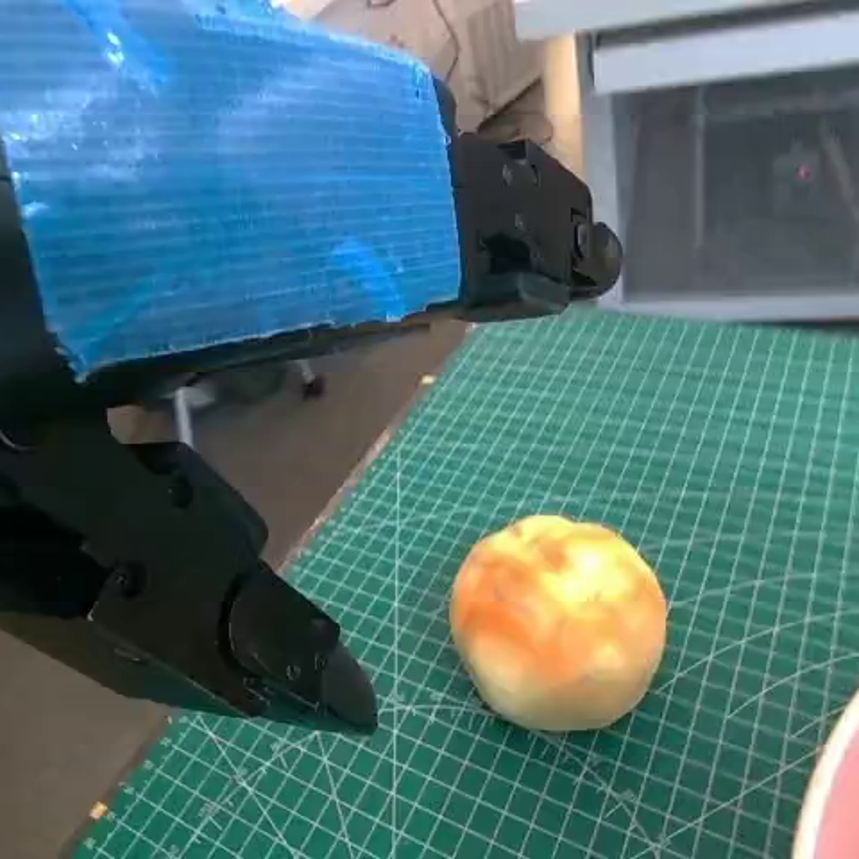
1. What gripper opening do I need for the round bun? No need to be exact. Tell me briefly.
3 inches or so.
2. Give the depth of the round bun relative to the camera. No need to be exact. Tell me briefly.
9 inches or so.
